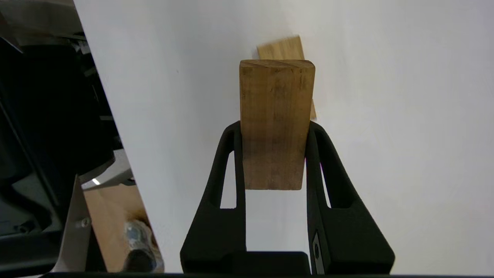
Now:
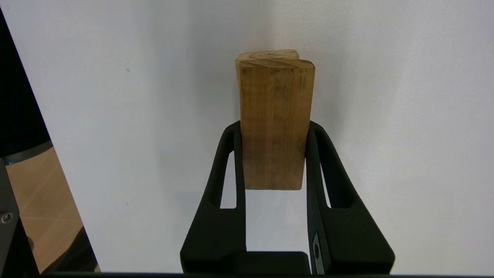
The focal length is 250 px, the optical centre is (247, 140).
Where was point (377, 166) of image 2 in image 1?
[388, 130]
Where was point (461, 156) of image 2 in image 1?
[457, 109]
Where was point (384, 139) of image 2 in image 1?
[388, 105]
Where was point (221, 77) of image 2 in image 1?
hidden
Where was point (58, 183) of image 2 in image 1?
hidden
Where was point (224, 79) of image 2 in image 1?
hidden
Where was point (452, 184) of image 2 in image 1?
[456, 135]
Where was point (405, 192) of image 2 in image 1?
[417, 149]
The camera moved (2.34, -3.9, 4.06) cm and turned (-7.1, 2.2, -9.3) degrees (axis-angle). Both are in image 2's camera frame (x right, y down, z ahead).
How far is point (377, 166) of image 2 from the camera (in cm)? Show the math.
In image 1: (388, 130)
Lens distortion: small
Without the rotation = (388, 130) rotated by (7.1, -2.2, 9.3) degrees = (379, 121)
Parallax in y = 121 - 166 = -45 px
Pixels from centre = 121 - 140 = -19 px
Depth = (focal length · move down - pixels from centre · move ahead) / parallax = (250 · (-3.9) - (-19) · 4.06) / (-45) = (-975 - (-77.14)) / (-45) = -897.86 / (-45) = 20.0 cm
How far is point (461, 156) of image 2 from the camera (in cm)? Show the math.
In image 1: (457, 109)
Lens distortion: small
Without the rotation = (457, 109) rotated by (7.1, -2.2, 9.3) degrees = (449, 112)
Parallax in y = 112 - 156 = -44 px
Pixels from centre = 112 - 140 = -28 px
Depth = (focal length · move down - pixels from centre · move ahead) / parallax = (250 · (-3.9) - (-28) · 4.06) / (-44) = (-975 - (-113.68)) / (-44) = -861.32 / (-44) = 19.6 cm
